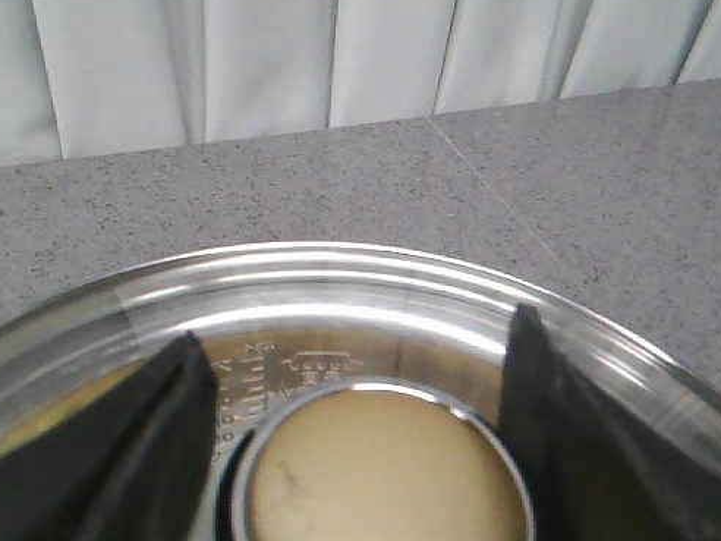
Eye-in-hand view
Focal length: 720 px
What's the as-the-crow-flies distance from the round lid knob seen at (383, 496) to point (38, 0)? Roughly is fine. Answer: 0.40 meters
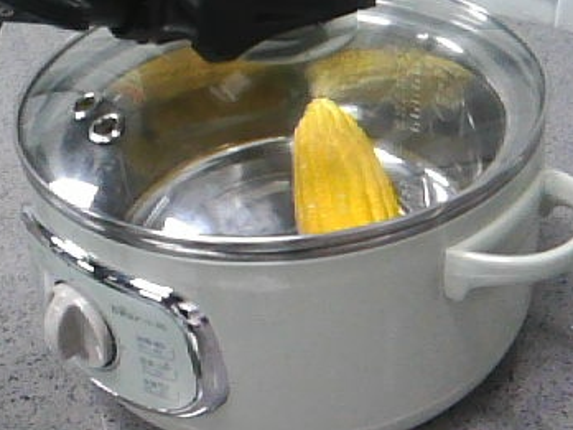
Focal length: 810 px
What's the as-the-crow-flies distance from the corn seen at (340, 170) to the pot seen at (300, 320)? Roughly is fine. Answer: 0.12 meters
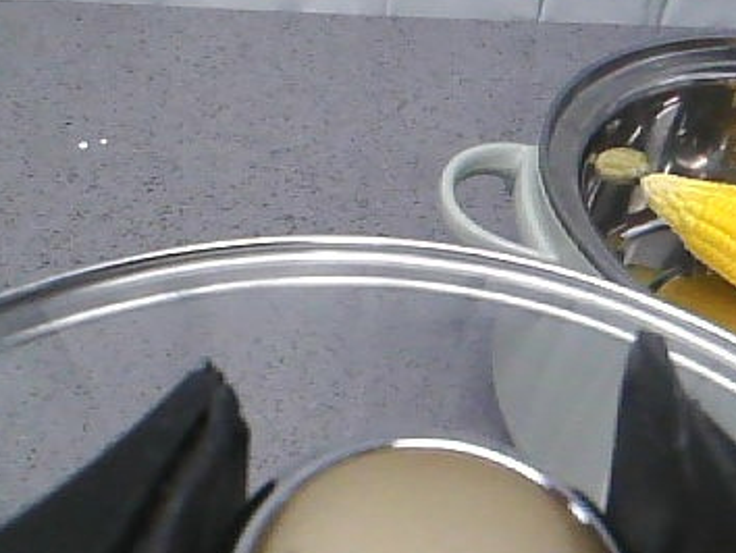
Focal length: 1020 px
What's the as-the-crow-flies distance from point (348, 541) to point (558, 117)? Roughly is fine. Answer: 0.31 meters
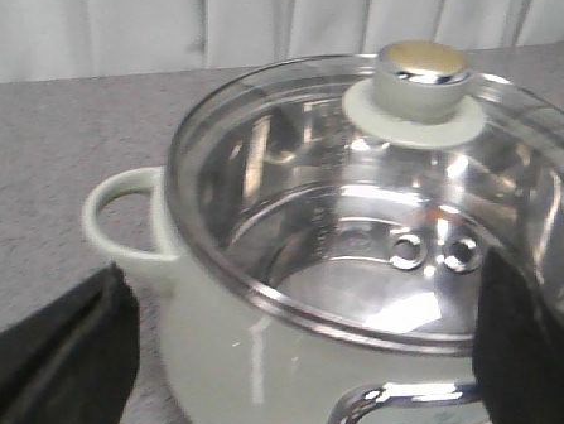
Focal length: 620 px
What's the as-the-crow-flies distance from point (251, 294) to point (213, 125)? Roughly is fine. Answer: 0.13 meters
